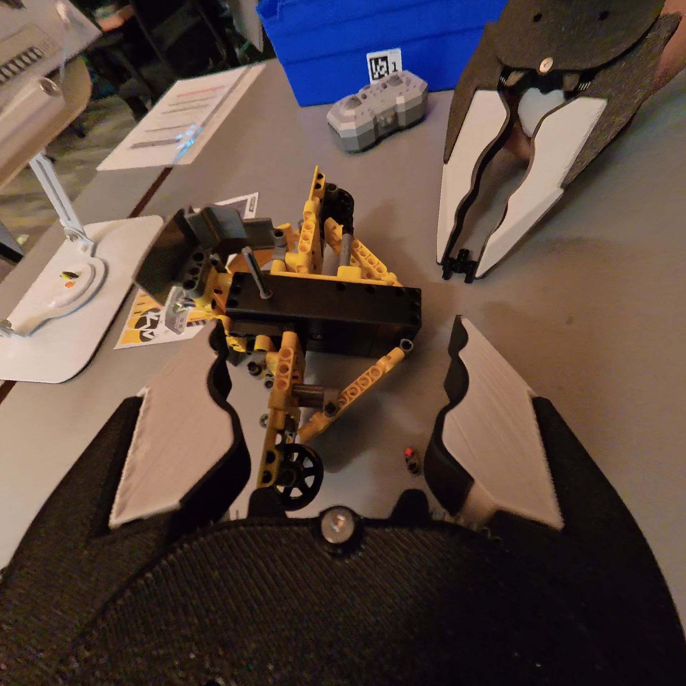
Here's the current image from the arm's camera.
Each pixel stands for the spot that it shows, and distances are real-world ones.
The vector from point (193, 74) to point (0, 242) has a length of 1356 mm.
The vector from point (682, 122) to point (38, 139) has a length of 523 mm.
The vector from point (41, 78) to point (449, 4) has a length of 359 mm.
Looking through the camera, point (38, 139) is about 234 mm away.
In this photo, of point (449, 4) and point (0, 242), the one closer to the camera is point (449, 4).
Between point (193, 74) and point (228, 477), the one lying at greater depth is point (193, 74).
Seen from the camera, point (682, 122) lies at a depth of 233 mm.
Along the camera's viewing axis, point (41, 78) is 227 mm out.
